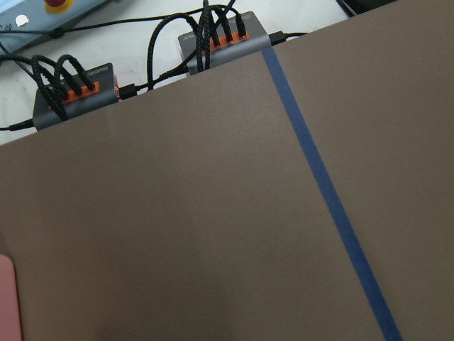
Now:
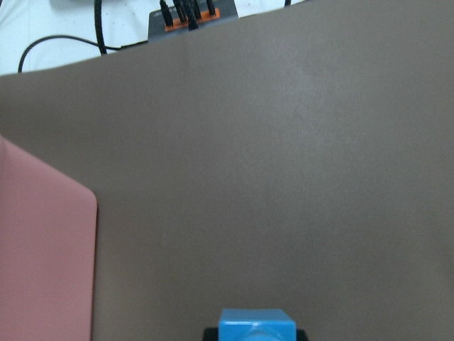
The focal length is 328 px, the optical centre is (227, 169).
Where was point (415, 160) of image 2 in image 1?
[240, 228]
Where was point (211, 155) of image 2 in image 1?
[69, 244]
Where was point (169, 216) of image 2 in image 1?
[33, 307]
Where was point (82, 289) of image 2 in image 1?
out of view
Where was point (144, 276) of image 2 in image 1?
out of view
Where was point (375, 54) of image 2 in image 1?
[206, 135]
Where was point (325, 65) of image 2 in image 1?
[165, 149]
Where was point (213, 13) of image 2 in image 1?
[92, 88]
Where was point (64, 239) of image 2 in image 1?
out of view
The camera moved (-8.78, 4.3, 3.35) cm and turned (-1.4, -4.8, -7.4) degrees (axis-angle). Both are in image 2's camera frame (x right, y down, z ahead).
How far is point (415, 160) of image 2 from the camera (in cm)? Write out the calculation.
In image 1: (240, 228)
Lens distortion: small
Without the rotation = (240, 228) rotated by (1.4, 4.8, 7.4) degrees = (260, 223)
Shift in x = 260 - 415 = -155 px
Pixels from centre = 260 - 227 = 33 px
Depth = (focal length × move right - pixels from centre × move ahead) / shift = (328 × (-8.78) - 33 × 3.35) / (-155) = (-2879.84 - 110.55) / (-155) = -2990.39 / (-155) = 19.3 cm
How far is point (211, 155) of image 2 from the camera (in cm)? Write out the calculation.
In image 1: (69, 244)
Lens distortion: small
Without the rotation = (69, 244) rotated by (1.4, 4.8, 7.4) degrees = (95, 215)
Shift in x = 95 - 211 = -116 px
Pixels from centre = 95 - 227 = -132 px
Depth = (focal length × move right - pixels from centre × move ahead) / shift = (328 × (-8.78) - (-132) × 3.35) / (-116) = (-2879.84 - (-442.2)) / (-116) = -2437.64 / (-116) = 21.0 cm
